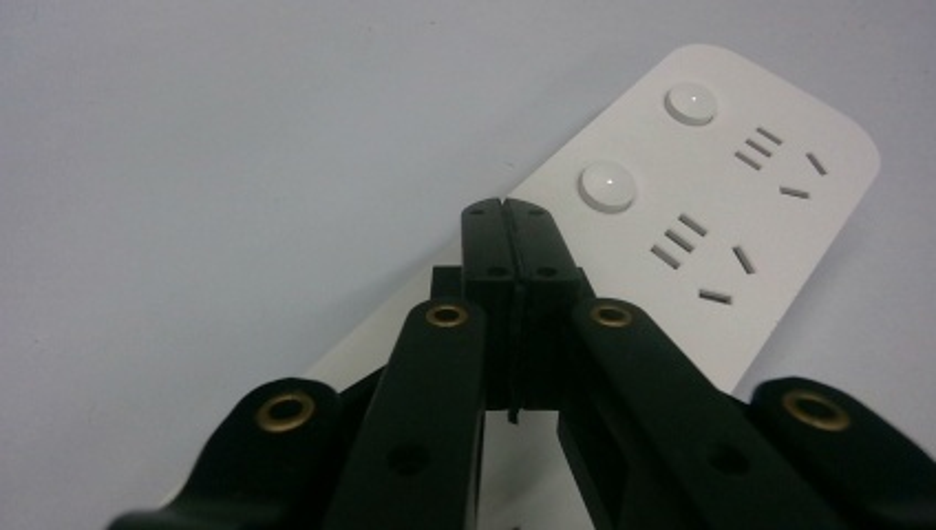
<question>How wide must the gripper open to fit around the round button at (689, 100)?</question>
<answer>1.6 cm.</answer>
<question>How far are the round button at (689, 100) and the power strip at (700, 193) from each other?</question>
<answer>3.2 cm.</answer>
